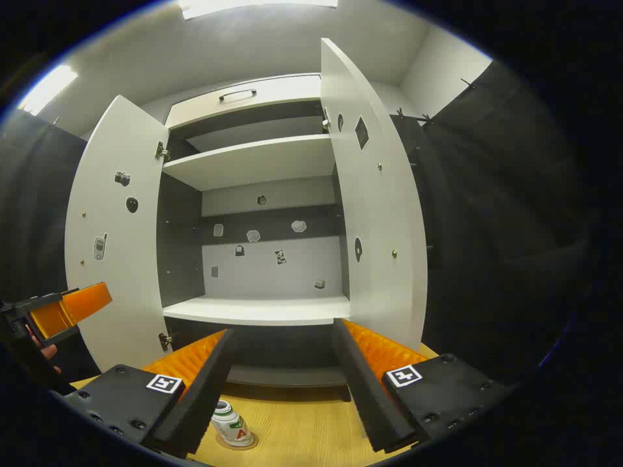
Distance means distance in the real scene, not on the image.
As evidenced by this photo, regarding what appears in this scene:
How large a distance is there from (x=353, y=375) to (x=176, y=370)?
0.311ft

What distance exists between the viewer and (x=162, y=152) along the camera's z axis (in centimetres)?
41.2

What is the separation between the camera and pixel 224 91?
44.9cm

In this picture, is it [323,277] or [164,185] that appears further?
[323,277]

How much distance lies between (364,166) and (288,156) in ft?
1.025

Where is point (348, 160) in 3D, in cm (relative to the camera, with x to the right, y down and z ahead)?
(6.8, -14.2, 33.7)

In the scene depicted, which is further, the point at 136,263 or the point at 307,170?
the point at 307,170

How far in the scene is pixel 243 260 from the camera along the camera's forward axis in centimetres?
69.3

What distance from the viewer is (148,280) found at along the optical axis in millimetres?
366

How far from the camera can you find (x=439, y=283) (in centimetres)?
83.6

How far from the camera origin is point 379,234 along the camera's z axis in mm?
244

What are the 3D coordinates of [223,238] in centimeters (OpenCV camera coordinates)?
(-31.5, 1.9, 70.0)

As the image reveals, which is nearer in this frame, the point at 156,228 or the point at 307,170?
the point at 156,228

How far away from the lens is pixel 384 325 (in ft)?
0.718

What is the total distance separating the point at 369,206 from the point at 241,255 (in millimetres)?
549

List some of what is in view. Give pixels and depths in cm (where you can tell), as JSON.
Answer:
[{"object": "table", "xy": [302, 428]}, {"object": "bottle", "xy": [232, 423]}, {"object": "open cabinet", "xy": [256, 311], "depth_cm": 47.8}]

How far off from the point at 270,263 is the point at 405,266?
570 mm

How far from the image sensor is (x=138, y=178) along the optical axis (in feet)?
1.101
